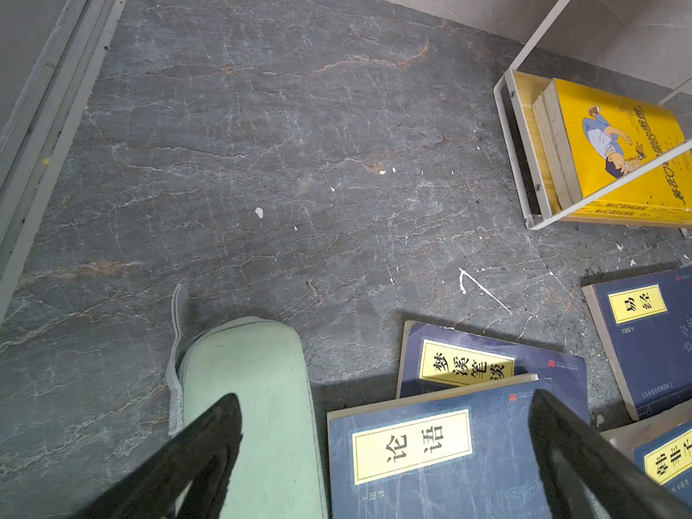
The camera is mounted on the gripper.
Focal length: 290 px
<question>If the arm picks up objects in order from the left of the image to the right, which does it grab first, the labelled navy book at <431, 455> or the yellow book at <619, 130>?</question>
<answer>the labelled navy book</answer>
<question>Moving at the same steady speed straight from the camera, which could the gripper reach first, the labelled navy book at <431, 455> or the yellow book at <619, 130>?</question>
<answer>the labelled navy book</answer>
<question>Suppose an object were set at the exact midpoint of the yellow book at <619, 130> and the labelled navy book at <431, 455>. Would it show up right of the yellow book at <619, 130> in the image?</question>
<answer>no</answer>
